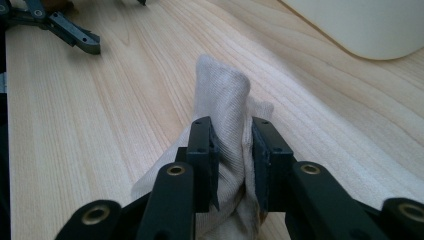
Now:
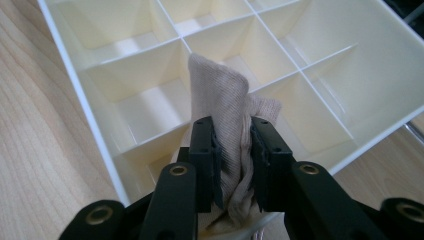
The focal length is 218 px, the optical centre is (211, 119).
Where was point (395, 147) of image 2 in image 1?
out of view
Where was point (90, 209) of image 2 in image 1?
on the gripper
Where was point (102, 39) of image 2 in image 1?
out of view
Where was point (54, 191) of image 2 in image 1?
[242, 57]
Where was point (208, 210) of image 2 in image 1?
on the gripper
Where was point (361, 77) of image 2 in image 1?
out of view
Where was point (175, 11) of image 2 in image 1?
out of view
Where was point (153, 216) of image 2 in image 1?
on the gripper
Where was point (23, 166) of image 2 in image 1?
[213, 46]
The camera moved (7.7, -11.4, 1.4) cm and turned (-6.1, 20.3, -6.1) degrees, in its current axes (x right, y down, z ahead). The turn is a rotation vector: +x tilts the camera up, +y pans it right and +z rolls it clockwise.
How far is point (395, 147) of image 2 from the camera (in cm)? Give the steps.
Match in image 1: out of view, so can't triangulate
Estimated depth ≈ 19.6 cm
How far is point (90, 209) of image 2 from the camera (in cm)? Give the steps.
Match in image 1: it moves with the camera, so can't triangulate
Estimated depth ≈ 5.6 cm
